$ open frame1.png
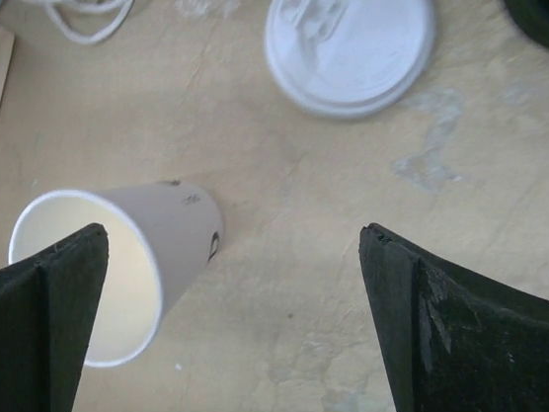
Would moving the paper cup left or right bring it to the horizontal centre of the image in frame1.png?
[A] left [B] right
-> B
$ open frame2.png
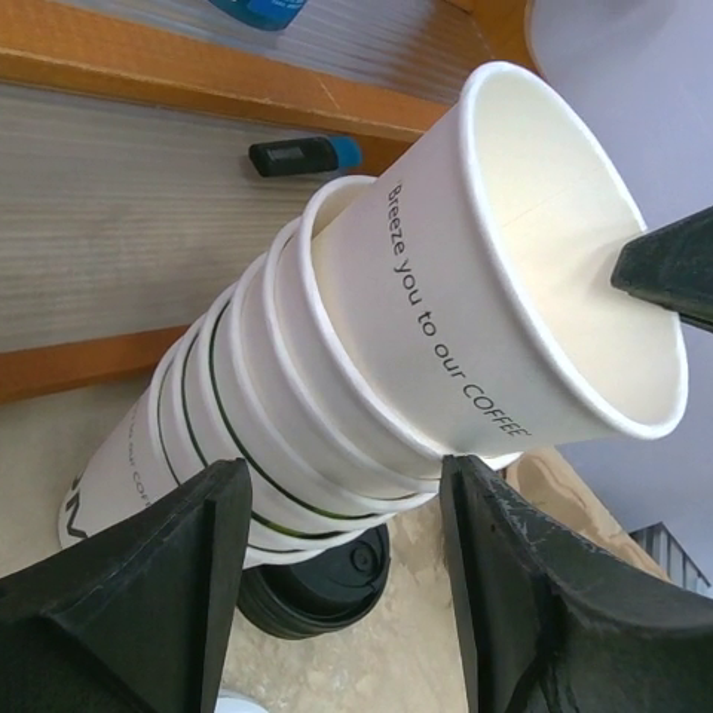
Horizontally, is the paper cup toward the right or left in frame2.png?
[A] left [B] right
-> B
